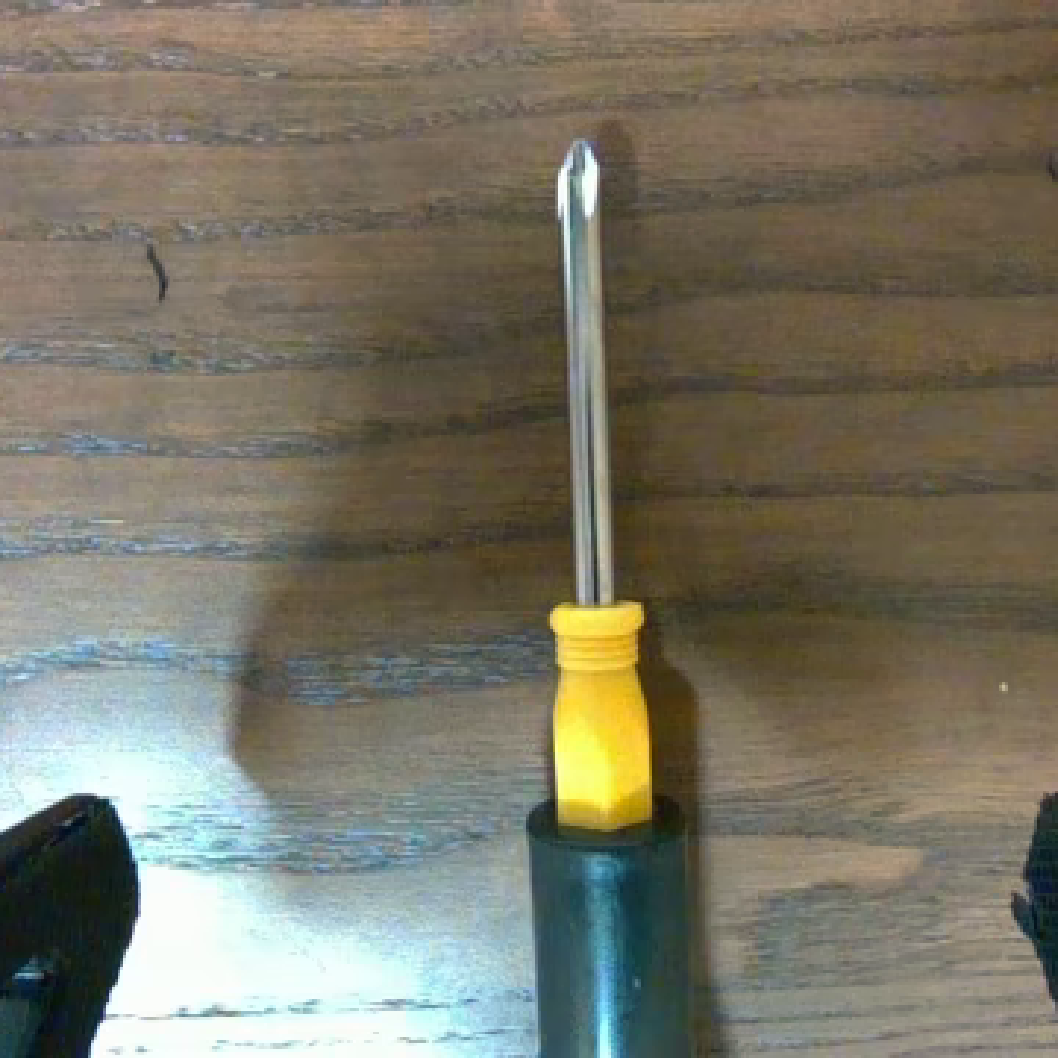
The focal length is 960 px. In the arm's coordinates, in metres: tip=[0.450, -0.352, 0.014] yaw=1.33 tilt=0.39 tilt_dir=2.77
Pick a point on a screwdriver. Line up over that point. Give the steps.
Screwdriver: at (606, 827)
Where the gripper would land: (555, 843)
Gap right in the image ~ 0.005 m
Gap up in the image ~ 0.001 m
Image right, in the arm's axes = (cos(yaw), sin(yaw)) = (cos(1.33), sin(1.33)) = (0.238, 0.971)
Image up, in the arm's axes = (-sin(yaw), cos(yaw)) = (-0.971, 0.238)
Move = gap right * image right + gap up * image up = 0.005 * (0.238, 0.971) + 0.001 * (-0.971, 0.238) = (0.000, 0.005) m
Target = tip + move = (0.450, -0.352) + (0.000, 0.005) = (0.450, -0.347) m
Length of the move = sqrt(0.000**2 + 0.005**2) = 0.005 m
Lined up before the move (within 0.02 m)? 0.005 < 0.02, so yes
